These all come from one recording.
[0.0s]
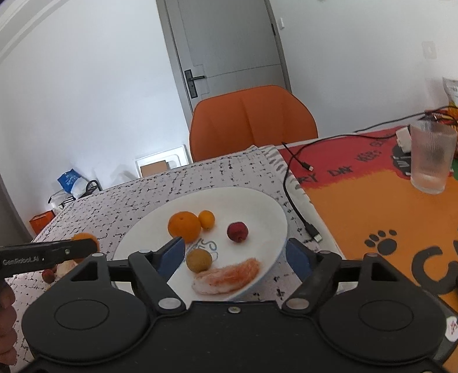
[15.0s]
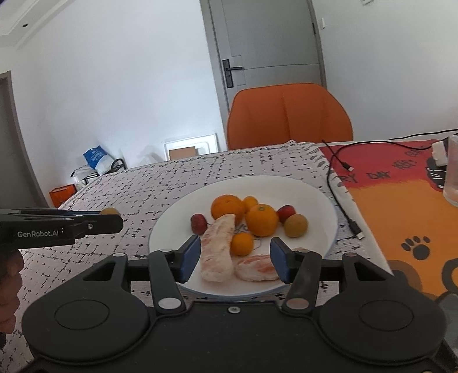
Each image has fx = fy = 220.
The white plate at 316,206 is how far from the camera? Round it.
Roughly 24cm from the viewpoint.
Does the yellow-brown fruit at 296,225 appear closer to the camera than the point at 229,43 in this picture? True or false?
True.
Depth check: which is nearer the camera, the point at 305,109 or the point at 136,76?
Looks like the point at 305,109.
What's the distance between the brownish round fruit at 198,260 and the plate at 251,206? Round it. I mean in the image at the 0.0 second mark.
It's about 10cm.
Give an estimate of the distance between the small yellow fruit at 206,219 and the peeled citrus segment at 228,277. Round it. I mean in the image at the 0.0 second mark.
Around 11cm.
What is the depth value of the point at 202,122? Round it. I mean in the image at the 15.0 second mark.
About 173cm from the camera.
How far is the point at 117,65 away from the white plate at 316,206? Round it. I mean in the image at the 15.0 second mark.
About 201cm, straight-line.
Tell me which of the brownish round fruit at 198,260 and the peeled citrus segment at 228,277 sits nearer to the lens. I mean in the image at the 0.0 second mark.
The peeled citrus segment is the nearer one.
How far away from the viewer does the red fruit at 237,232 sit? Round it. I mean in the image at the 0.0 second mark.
Approximately 24cm.
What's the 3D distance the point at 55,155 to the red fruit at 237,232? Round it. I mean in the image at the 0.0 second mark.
It's about 228cm.
